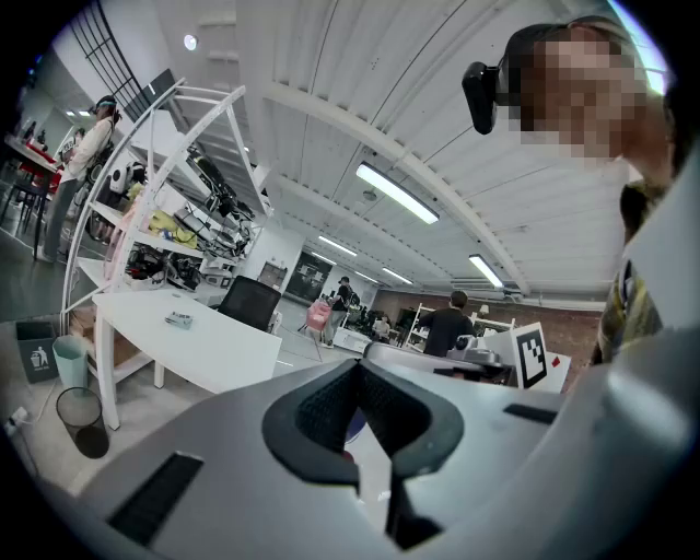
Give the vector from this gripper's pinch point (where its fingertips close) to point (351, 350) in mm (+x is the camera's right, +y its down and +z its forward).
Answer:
(-30, 1723, 3729)

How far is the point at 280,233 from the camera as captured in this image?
4.332 m

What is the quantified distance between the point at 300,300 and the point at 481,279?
4713 millimetres

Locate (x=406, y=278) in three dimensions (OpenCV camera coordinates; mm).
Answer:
(1612, 12, 4816)

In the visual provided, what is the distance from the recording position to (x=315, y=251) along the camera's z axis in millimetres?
4571

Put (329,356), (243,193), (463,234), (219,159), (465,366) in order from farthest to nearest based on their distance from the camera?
(329,356) > (463,234) > (243,193) > (219,159) > (465,366)

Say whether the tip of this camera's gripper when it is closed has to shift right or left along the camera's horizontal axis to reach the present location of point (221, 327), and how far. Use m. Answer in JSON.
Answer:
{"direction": "left", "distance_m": 0.702}

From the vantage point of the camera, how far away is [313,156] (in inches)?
84.28

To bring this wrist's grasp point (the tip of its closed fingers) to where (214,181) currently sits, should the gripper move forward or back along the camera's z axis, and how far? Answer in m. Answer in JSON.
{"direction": "forward", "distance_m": 0.804}

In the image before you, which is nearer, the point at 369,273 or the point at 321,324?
the point at 321,324

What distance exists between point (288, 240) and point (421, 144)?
12.933 feet

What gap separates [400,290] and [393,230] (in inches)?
97.52

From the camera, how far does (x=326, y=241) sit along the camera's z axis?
14.581ft

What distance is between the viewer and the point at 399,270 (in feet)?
16.164

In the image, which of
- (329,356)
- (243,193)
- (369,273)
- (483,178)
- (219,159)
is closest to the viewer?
(219,159)

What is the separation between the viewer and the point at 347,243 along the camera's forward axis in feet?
15.306

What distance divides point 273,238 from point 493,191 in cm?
475.7

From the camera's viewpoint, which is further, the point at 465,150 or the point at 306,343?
the point at 306,343

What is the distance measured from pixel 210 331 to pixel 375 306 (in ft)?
16.128

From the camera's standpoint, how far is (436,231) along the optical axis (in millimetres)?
2705

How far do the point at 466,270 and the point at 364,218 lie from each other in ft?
8.888

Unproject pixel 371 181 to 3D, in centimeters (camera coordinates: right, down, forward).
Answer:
(21.8, -112.8, 175.3)

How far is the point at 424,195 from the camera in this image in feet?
6.736

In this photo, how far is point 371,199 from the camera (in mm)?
2044

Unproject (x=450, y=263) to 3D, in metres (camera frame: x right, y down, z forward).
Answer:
(2.293, -0.351, 3.555)

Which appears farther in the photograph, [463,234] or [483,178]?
[463,234]

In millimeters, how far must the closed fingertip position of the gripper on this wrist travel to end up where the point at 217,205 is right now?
1439
